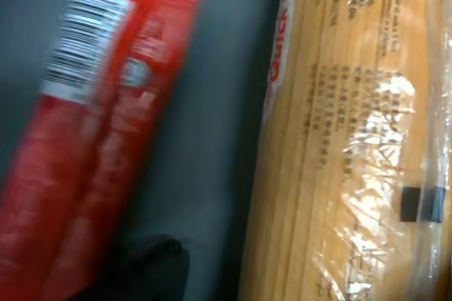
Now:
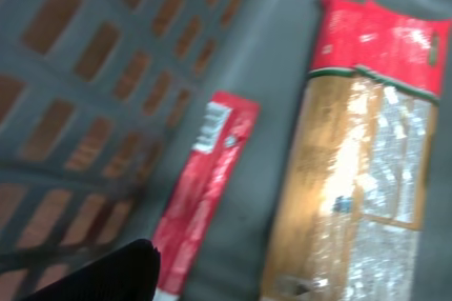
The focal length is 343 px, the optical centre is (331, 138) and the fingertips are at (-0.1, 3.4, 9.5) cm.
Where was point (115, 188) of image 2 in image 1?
out of view
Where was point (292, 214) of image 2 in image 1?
[302, 245]
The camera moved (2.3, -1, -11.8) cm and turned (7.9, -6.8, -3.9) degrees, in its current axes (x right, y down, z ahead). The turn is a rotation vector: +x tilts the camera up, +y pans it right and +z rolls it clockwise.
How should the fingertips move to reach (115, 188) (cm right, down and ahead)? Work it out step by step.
In image 1: out of view, so can't triangulate
Depth ≈ 18.4 cm
Right of the camera ≈ -11.8 cm
Down from the camera ≈ 2.8 cm
From the fingertips = (right, down, depth) - fingertips = (-11.8, 2.8, 18.4) - (-0.1, 3.4, 9.5) = (-11.7, -0.6, 8.9) cm
Between the fingers? no
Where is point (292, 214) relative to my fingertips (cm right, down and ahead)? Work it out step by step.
In image 1: (302, 245)
Lens distortion: small
Corrected for the turn = (302, 245) rotated by (-7.9, 6.8, 3.9) degrees = (333, 298)
Parallax in y = 298 - 214 = 84 px
Pixels from centre = 298 - 138 = 160 px
Depth = (focal length · move down - pixels from centre · move ahead) / parallax = (343 · (-1) - 160 · (-11.8)) / 84 = (-343 - (-1888)) / 84 = 1545 / 84 = 18.4 cm
Right of the camera = (x - centre x) · depth / focal length = (292 - 331) · 18.4 / 343 = -2.1 cm
Down from the camera = (y - centre y) · depth / focal length = (214 - 138) · 18.4 / 343 = 4.1 cm
From the fingertips = (right, down, depth) - fingertips = (-2.1, 4.1, 18.4) - (-0.1, 3.4, 9.5) = (-2.0, 0.7, 8.9) cm
Between the fingers? no
